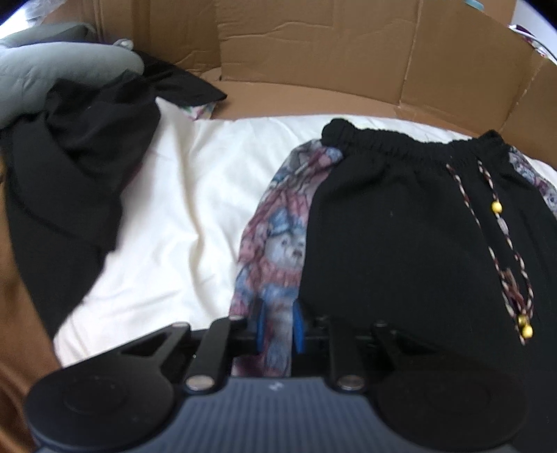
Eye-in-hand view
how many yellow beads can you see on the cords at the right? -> I can see two yellow beads.
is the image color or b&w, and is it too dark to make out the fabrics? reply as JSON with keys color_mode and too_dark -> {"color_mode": "color", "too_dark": false}
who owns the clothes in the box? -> Can't tell from the photo who owns them.
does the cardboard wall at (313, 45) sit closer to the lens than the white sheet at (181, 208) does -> no
